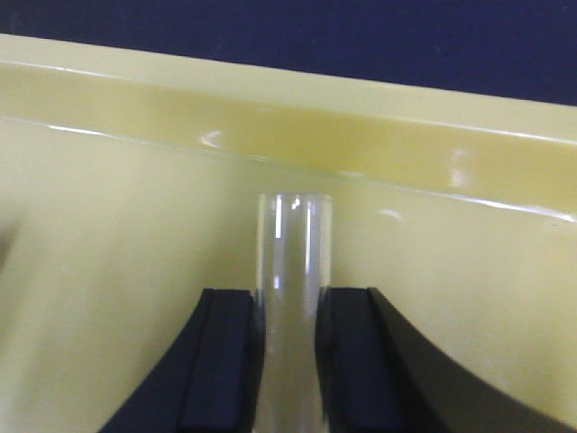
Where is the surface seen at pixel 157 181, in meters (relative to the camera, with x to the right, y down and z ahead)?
(-0.057, -0.009, 0.194)

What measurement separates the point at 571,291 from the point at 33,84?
22.4 cm

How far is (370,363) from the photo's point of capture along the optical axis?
3.38 inches

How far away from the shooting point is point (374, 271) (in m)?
0.171

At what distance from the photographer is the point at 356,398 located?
78mm

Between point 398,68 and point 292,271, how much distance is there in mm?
128

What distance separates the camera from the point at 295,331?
0.362 ft

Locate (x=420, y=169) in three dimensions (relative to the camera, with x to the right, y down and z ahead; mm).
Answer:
(50, -13, 169)

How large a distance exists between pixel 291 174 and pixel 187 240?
5.1 cm

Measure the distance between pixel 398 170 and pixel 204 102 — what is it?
0.079 m

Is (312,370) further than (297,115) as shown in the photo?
No

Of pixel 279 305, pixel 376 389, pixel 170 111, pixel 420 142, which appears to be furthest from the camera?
pixel 170 111

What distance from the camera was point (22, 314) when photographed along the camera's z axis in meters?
0.182

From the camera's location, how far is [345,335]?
0.301ft

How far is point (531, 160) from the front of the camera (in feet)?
0.496

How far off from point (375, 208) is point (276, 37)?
10.0 centimetres

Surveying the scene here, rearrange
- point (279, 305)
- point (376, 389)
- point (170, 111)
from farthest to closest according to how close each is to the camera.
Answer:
point (170, 111) > point (279, 305) > point (376, 389)

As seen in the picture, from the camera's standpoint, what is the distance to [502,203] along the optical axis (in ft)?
0.565

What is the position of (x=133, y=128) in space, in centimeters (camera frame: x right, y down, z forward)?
(-6.8, -3.3, 19.6)

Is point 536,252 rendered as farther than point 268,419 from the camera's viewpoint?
Yes

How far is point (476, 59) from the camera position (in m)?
0.199

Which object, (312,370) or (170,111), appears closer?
(312,370)
